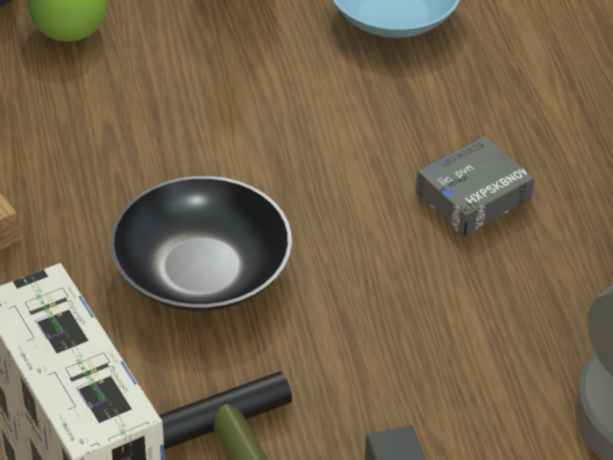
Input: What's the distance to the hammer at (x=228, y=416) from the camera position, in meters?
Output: Approx. 1.35 metres
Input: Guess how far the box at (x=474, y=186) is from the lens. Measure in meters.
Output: Approx. 1.53 metres
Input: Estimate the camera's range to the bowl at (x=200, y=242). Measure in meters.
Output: Approx. 1.51 metres
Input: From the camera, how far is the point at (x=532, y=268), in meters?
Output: Approx. 1.50 metres
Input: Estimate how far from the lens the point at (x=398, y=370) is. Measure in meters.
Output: Approx. 1.42 metres
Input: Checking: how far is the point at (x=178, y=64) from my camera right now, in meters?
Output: Approx. 1.68 metres
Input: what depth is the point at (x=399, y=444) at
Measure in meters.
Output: Approx. 1.32 metres
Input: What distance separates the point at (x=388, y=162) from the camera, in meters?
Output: Approx. 1.59 metres
